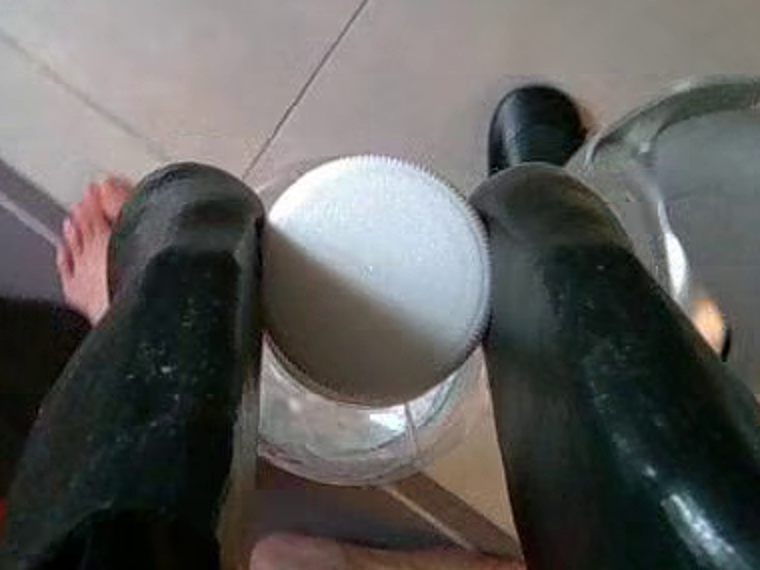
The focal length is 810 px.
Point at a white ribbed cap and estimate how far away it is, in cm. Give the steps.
Position in the image: (375, 281)
Endpoints: (376, 157), (376, 405)
Size in pixels = 405 - 157 = 248 px
Actual size ≈ 2.8 cm
Depth = focal length * actual size / size in pixels = 810 * 2.8 / 248 = 9.1 cm
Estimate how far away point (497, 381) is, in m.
0.085
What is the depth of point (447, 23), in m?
0.615
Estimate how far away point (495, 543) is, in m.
0.677
